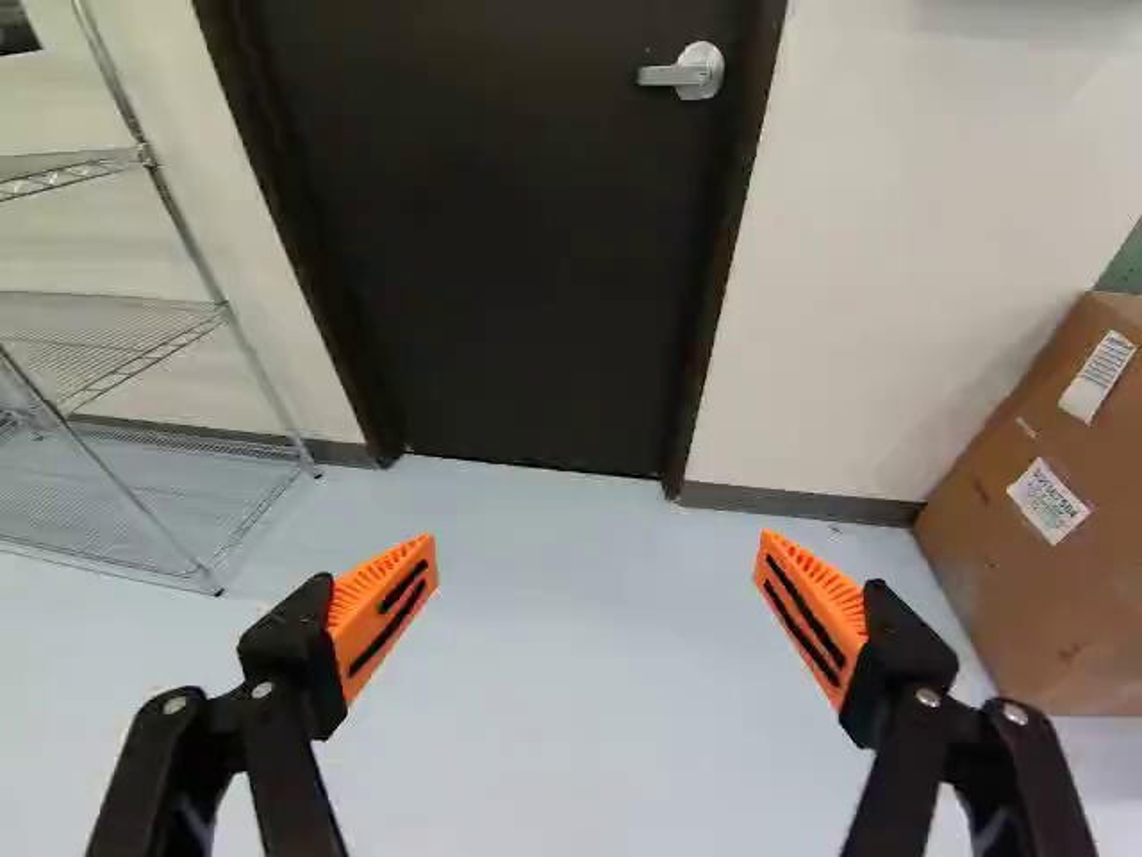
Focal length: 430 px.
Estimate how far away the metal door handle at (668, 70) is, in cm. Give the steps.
True span ≈ 14.0 cm
Edges: (639, 70), (723, 70)
Span in the image = 723 - 639 = 84 px
Distance from the camera = focal length * true span / span in the image = 430 * 14.0 / 84 = 71.7 cm
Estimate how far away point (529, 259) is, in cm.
97.4
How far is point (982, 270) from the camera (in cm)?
78.6
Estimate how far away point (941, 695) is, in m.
0.108
